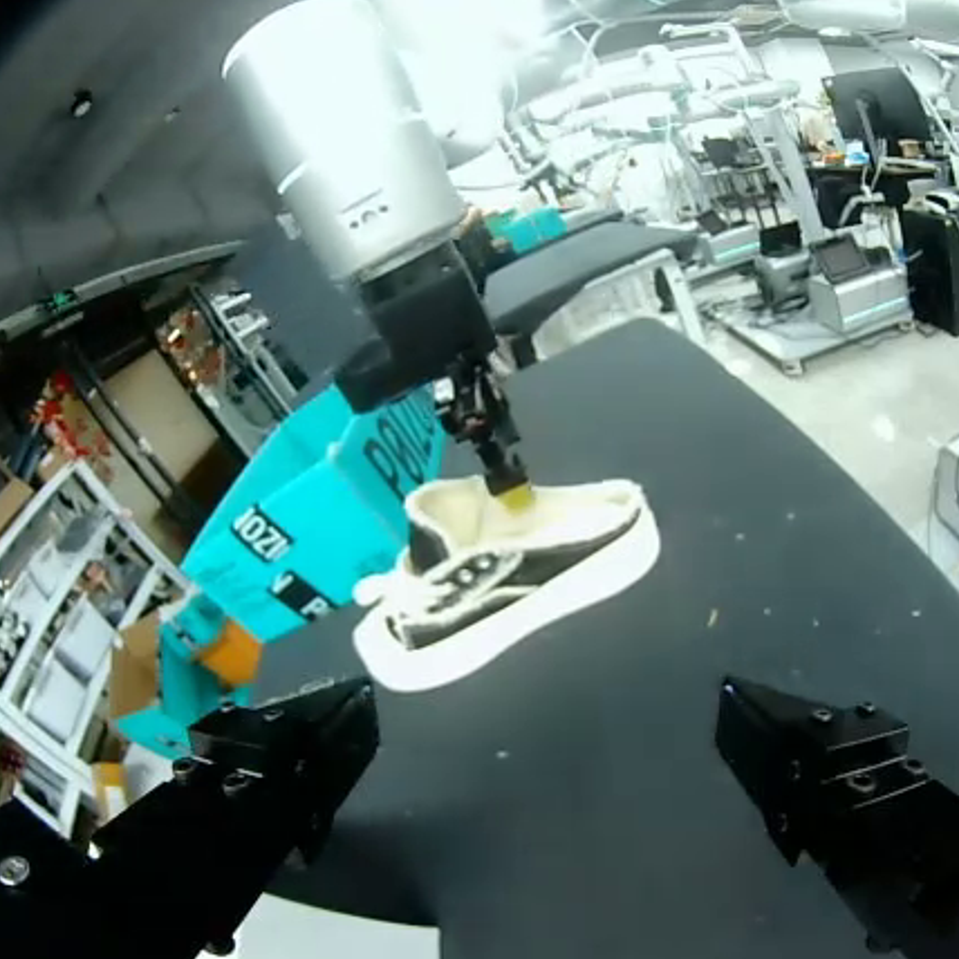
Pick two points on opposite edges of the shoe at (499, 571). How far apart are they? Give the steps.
Physical size ≈ 12.9 cm
Edges: (449, 479), (532, 631)
Size in the image = sqrt((532 - 449)^2 + (631 - 479)^2) = 173 px
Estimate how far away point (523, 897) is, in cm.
20.9
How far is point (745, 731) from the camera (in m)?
0.09
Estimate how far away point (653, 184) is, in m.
3.71
